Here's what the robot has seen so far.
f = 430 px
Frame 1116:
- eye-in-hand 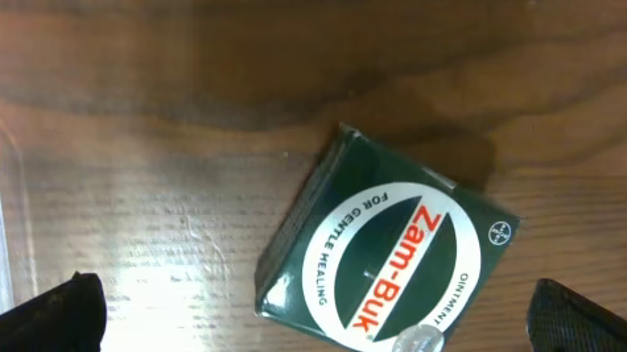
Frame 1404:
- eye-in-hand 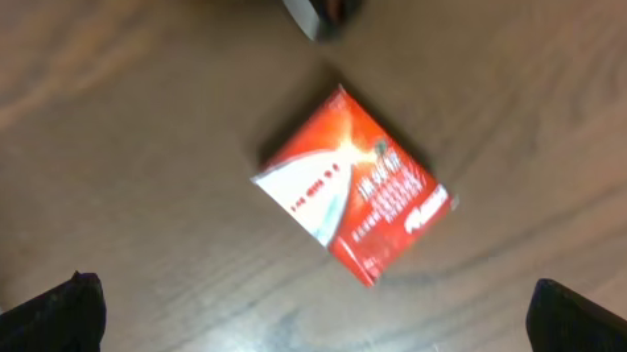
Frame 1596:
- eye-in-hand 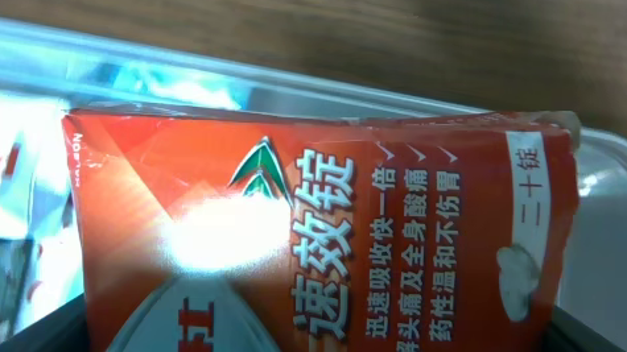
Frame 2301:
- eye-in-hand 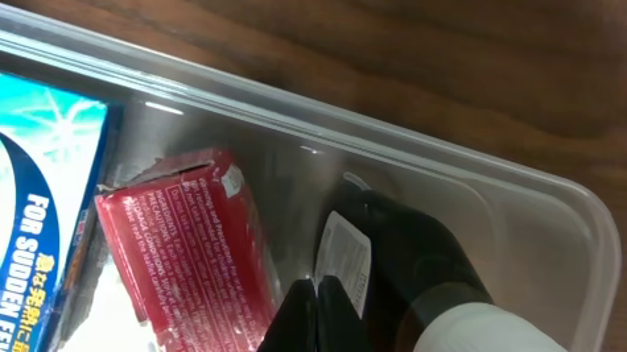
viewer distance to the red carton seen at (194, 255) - 104 mm
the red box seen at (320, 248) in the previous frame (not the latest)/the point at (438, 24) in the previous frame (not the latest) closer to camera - The red box seen at (320, 248) in the previous frame (not the latest)
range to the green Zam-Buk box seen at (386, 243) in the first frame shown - 127 mm
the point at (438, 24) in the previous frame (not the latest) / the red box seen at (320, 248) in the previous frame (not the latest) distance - 185 mm
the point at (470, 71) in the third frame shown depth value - 214 mm
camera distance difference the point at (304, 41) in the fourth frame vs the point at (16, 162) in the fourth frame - 42 mm
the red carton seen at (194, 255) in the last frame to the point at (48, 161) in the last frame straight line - 67 mm
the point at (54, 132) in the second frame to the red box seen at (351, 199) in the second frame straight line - 176 mm
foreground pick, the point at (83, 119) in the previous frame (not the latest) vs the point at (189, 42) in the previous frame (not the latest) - The point at (83, 119) in the previous frame (not the latest)
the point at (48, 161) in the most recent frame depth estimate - 135 mm
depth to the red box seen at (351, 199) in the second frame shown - 228 mm
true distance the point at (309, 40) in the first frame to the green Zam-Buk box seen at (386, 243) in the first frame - 68 mm
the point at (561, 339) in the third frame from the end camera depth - 82 mm
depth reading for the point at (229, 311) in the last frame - 108 mm
